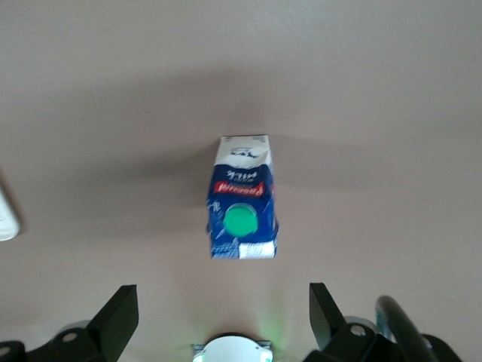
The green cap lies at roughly 0.300 meters from the camera.
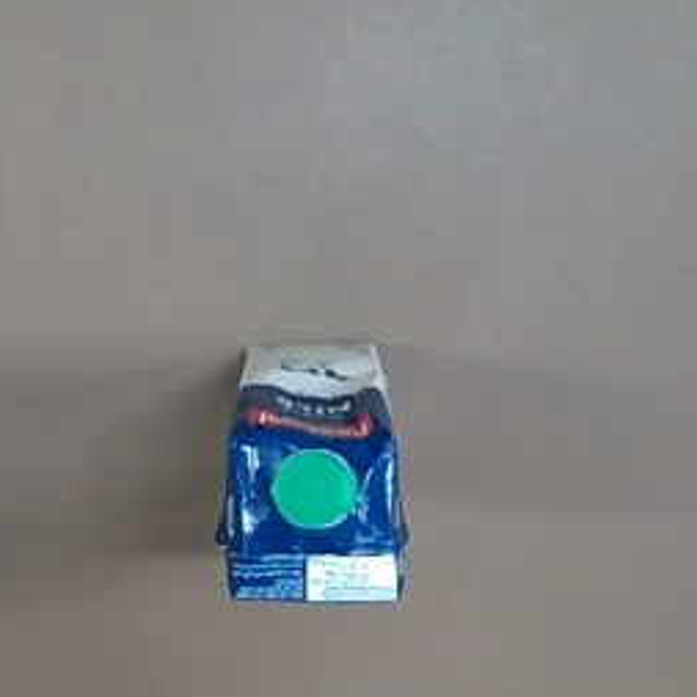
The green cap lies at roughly 0.435 meters from the camera.
